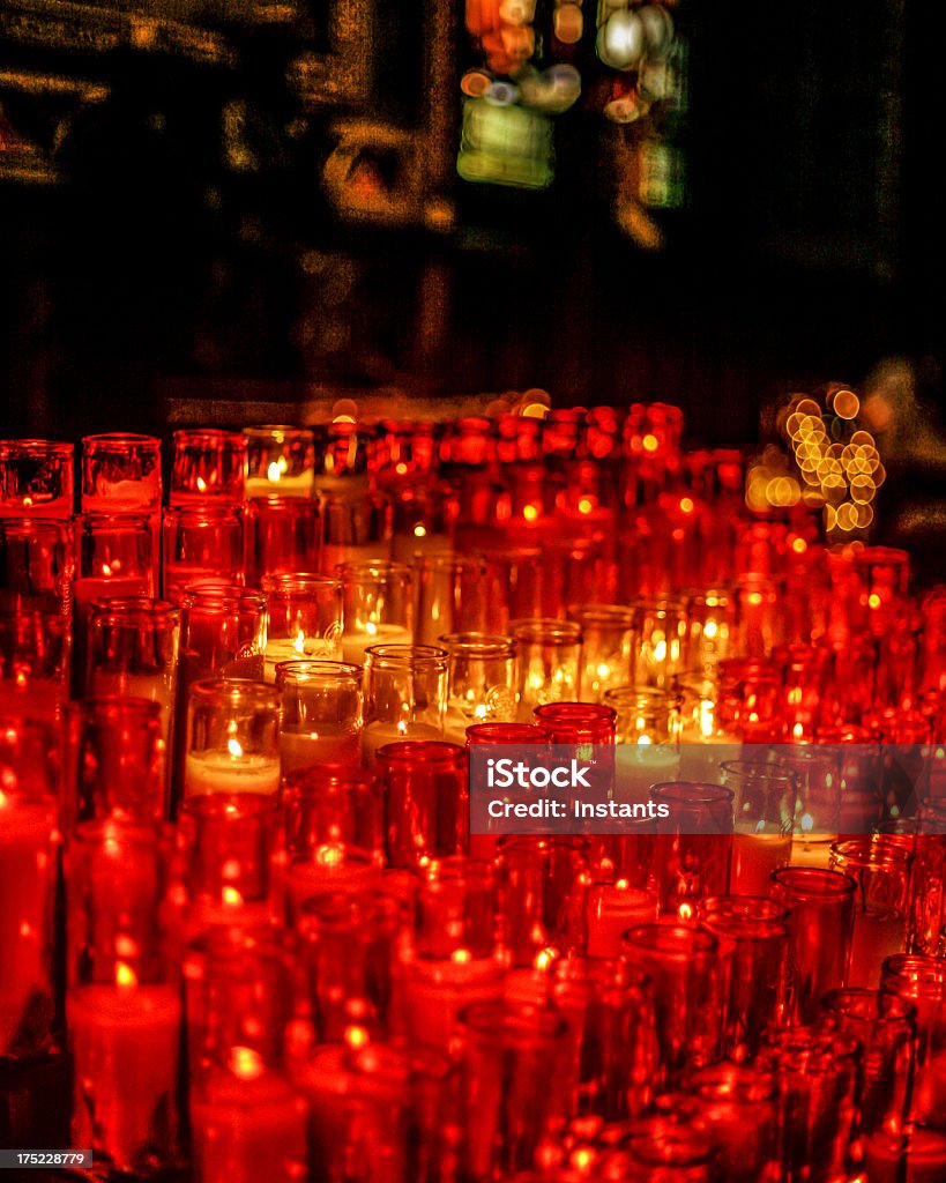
The range from the camera to the tall glass cylinder at x=123, y=994 is 1.4 m.
Of the lit candle at x=123, y=1065 and the glass jar at x=232, y=737, the more remote from the camera is the glass jar.
Between pixel x=67, y=573 and the red glass candle holder at x=751, y=967, the one that comes first in depth is the red glass candle holder at x=751, y=967.
The scene depth at pixel x=854, y=687 is 2.1 m.
The camera is separated from pixel x=759, y=796 by 1.7 m.
The segment joining the red glass candle holder at x=751, y=967 and the glass jar at x=232, y=737 has a length of 0.4 m.
From where the picture was taken, pixel x=337, y=808 is about 1.5 m away.
